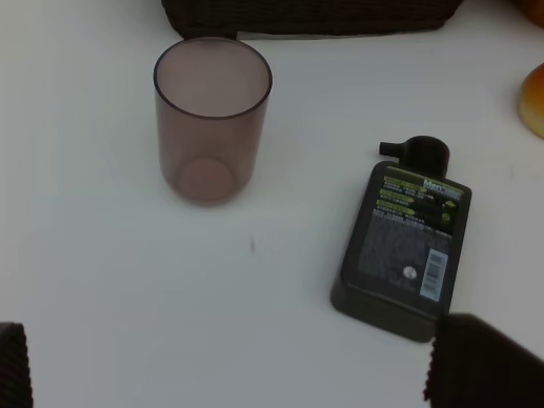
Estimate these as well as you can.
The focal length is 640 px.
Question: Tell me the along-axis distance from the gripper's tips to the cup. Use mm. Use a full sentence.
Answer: Projected onto the approach axis, the distance from the fingertips to the cup comes to 303 mm.

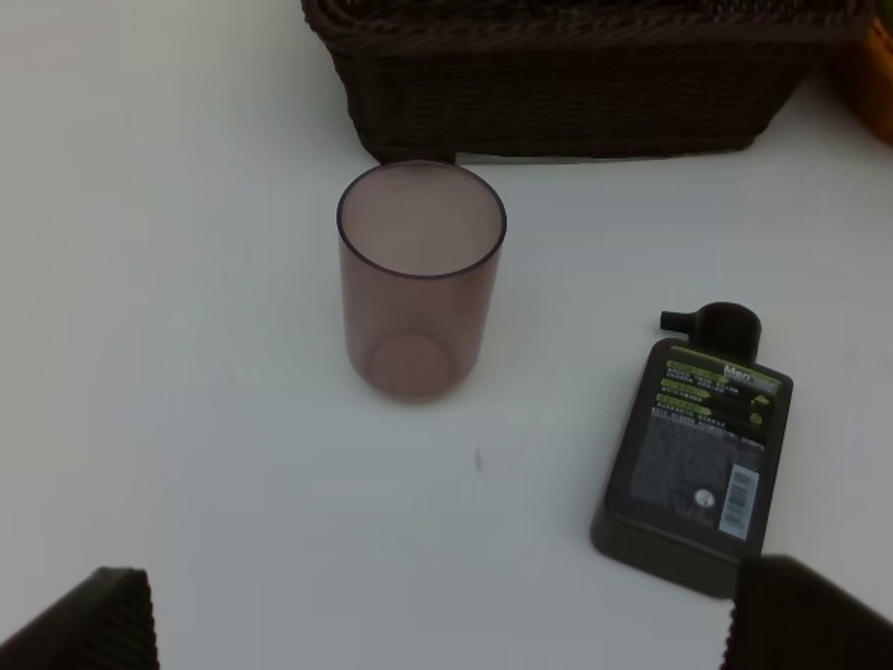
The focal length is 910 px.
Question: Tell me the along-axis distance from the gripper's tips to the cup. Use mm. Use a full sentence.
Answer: Projected onto the approach axis, the distance from the fingertips to the cup comes to 304 mm.

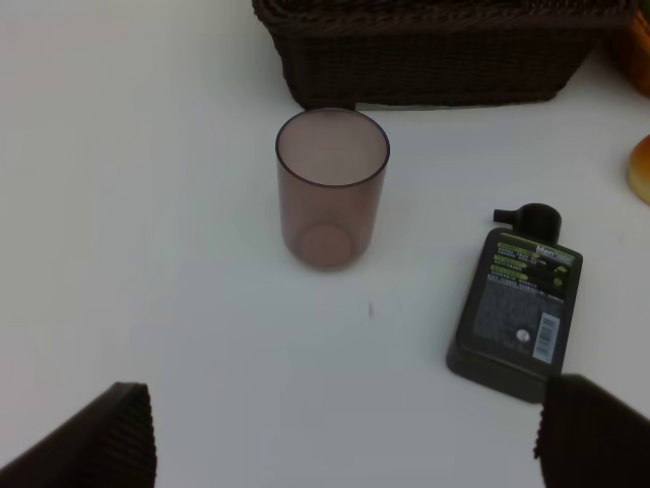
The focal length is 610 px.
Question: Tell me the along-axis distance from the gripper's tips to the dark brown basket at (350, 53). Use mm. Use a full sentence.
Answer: Projected onto the approach axis, the distance from the fingertips to the dark brown basket comes to 385 mm.

